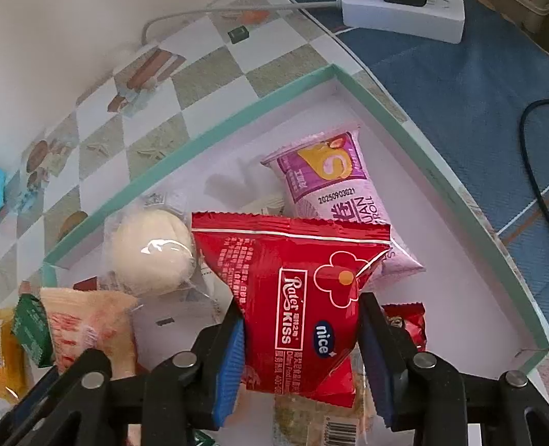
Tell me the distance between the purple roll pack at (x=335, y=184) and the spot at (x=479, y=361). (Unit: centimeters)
13.3

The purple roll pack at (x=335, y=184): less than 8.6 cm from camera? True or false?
false

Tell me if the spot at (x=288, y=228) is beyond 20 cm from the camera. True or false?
false

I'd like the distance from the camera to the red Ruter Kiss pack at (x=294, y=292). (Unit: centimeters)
10.2

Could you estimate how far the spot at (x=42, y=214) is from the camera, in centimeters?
29.0

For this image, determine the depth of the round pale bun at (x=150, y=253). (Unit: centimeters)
17.8

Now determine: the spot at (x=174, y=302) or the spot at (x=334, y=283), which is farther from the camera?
spot at (x=174, y=302)

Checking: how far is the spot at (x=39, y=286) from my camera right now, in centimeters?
25.6

